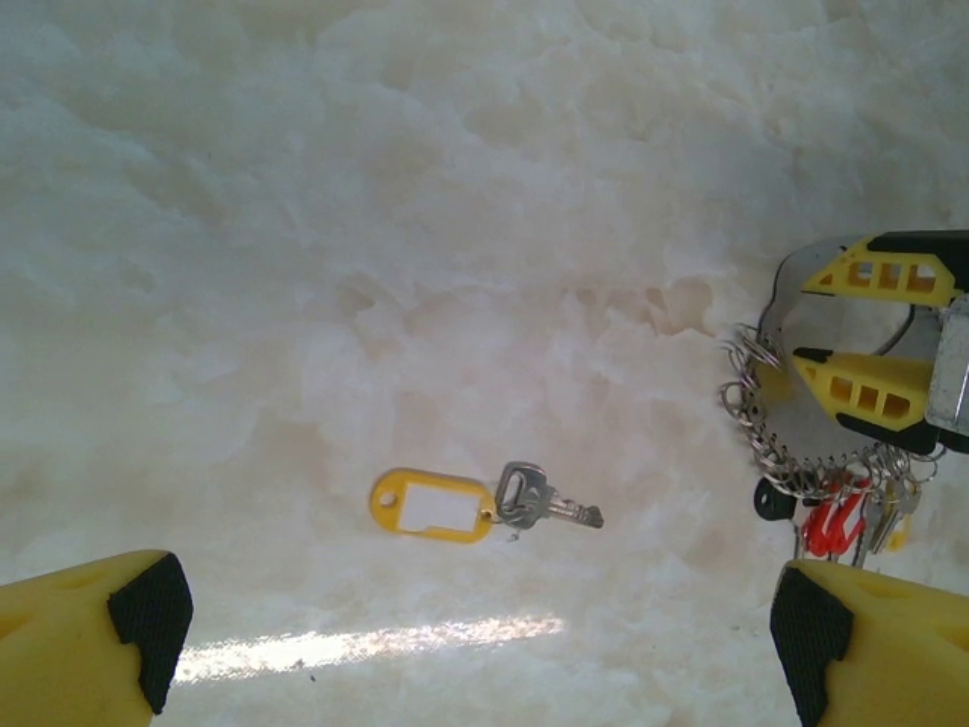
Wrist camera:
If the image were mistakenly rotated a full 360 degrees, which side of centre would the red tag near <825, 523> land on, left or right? Right.
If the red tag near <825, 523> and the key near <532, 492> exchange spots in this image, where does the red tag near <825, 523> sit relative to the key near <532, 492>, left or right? Left.
